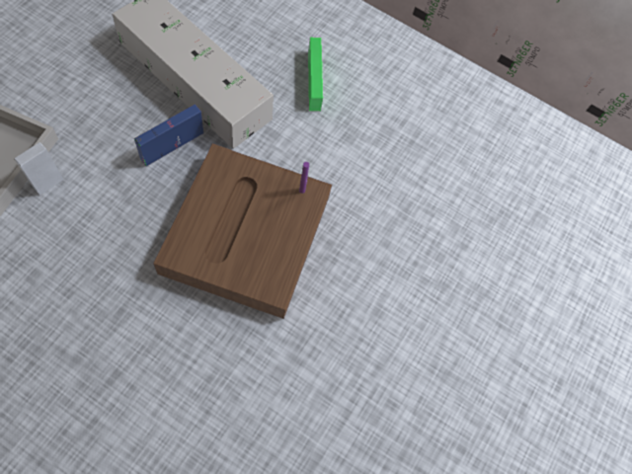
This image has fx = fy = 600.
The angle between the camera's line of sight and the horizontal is 65°.
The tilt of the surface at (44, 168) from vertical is 0°.
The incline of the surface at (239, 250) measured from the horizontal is 0°.
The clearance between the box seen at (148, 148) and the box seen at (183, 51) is 0.9cm.
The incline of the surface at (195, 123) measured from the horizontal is 90°.
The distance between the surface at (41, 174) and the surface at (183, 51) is 19.8cm.
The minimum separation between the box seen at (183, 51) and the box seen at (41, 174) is 15.6cm.
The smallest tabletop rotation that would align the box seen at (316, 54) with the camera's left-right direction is 89°.
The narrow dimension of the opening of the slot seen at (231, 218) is 2.2cm.
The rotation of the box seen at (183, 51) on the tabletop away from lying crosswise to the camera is 45°.
